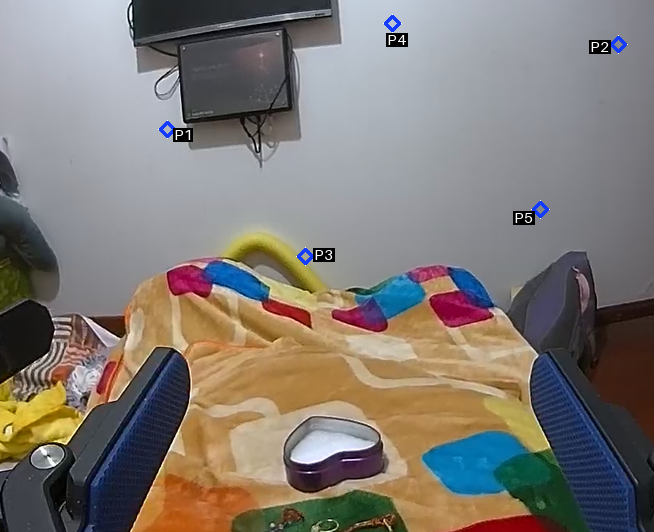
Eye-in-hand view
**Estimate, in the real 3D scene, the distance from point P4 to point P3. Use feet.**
3.0 ft

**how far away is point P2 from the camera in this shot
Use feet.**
5.0 ft

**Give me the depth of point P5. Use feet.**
5.7 ft

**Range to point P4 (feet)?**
5.1 ft

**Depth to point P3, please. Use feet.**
6.0 ft

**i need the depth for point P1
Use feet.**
5.6 ft

